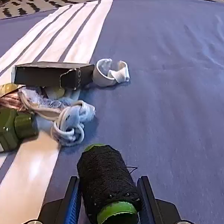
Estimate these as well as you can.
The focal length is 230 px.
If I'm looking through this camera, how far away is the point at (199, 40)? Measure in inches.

15.2 in

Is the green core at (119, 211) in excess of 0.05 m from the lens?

Yes

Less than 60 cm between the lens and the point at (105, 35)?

Yes

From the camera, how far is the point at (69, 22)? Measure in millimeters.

560 mm

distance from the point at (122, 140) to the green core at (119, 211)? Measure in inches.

3.9 in

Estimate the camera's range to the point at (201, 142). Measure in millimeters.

175 mm

